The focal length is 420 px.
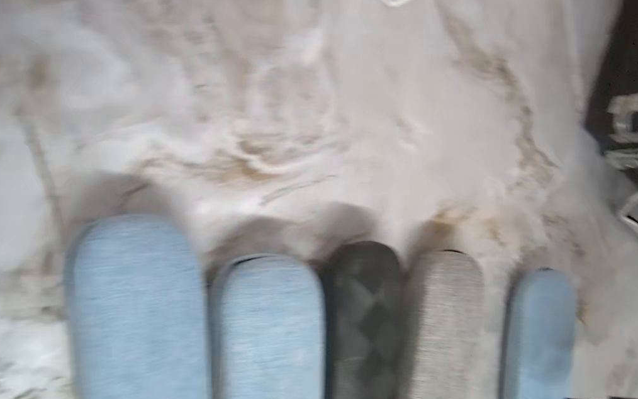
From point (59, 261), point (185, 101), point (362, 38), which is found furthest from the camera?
point (362, 38)

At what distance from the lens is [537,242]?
40.3 centimetres

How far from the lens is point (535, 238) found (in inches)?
15.81

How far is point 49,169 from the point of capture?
0.185 metres

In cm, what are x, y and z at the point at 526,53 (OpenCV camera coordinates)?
(16.1, -10.4, 37.4)

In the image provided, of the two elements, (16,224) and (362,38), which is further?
(362,38)

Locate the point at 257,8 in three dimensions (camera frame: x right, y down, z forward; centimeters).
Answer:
(-3.5, -9.4, 24.1)

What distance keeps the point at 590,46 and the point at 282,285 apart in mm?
368

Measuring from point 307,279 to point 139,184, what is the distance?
0.324ft

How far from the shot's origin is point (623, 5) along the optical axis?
0.443 meters

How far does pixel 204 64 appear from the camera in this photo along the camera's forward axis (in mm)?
225

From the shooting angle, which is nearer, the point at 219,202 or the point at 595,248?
the point at 219,202

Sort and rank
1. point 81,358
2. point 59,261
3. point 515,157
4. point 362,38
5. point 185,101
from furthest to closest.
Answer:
point 515,157, point 362,38, point 185,101, point 59,261, point 81,358

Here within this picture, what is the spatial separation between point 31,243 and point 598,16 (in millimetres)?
478

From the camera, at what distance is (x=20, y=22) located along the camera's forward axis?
0.179 meters

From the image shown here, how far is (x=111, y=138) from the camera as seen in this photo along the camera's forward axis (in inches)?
7.87

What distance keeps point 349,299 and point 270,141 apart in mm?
96

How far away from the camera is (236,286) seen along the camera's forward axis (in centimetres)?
20.6

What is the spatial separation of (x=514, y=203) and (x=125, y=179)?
1.032 feet

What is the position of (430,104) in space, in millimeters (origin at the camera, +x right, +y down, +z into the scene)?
(76, -59, 319)

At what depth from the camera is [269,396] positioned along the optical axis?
210mm

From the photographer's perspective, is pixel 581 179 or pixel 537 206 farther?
pixel 581 179

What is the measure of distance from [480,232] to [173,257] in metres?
0.259
